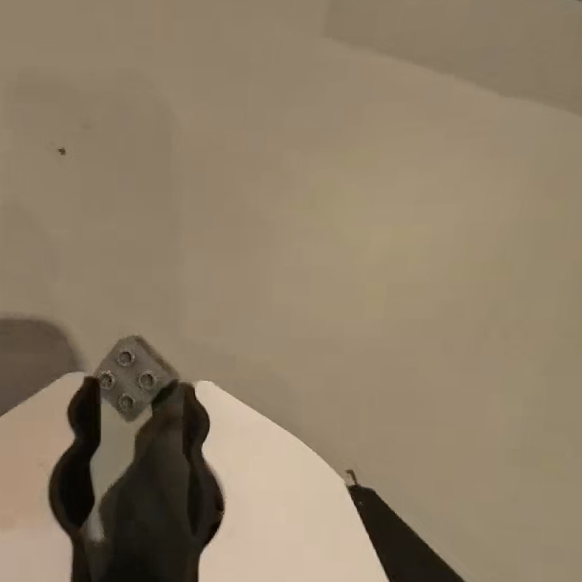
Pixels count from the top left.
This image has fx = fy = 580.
**Question:** which one closer to camera, pixel (94, 76) or pixel (64, 302)?
**Answer:** pixel (64, 302)

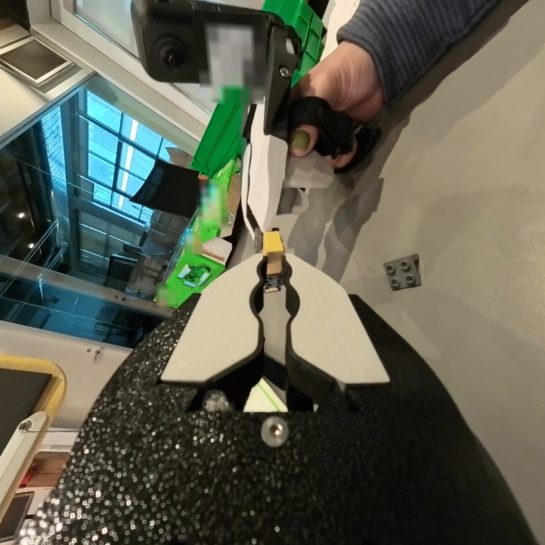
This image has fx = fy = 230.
**Question:** which one closer to camera, pixel (446, 368) or pixel (231, 331)?
**Answer:** pixel (231, 331)

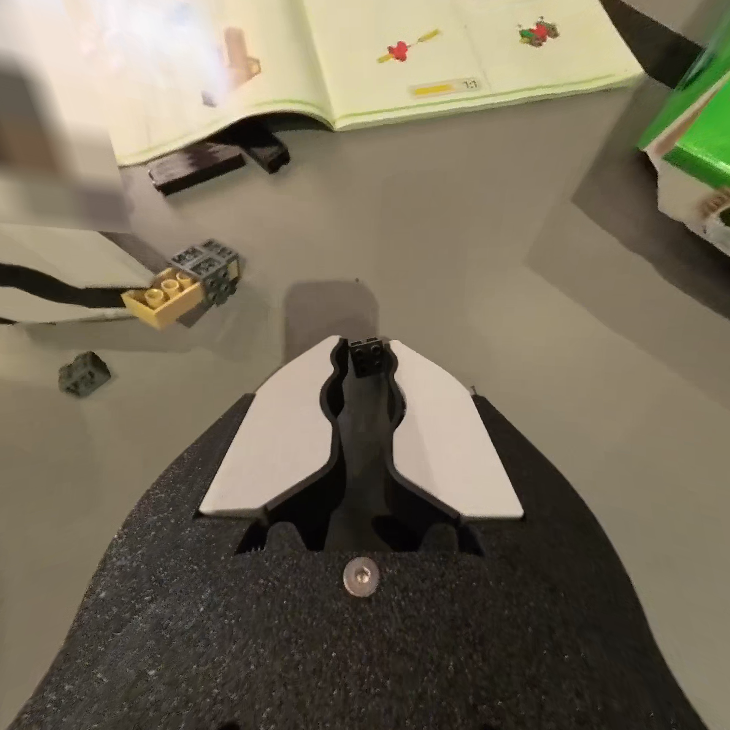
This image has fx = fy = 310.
**Question:** which one closer to camera, pixel (112, 485) or pixel (397, 181)?
**Answer:** pixel (112, 485)

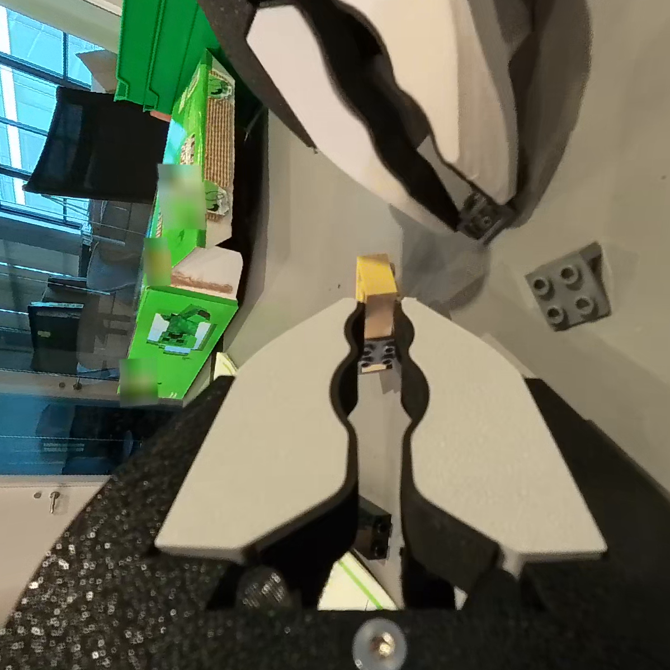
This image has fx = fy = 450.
**Question:** which one closer to camera, pixel (617, 364) or pixel (61, 1)?
**Answer:** pixel (617, 364)

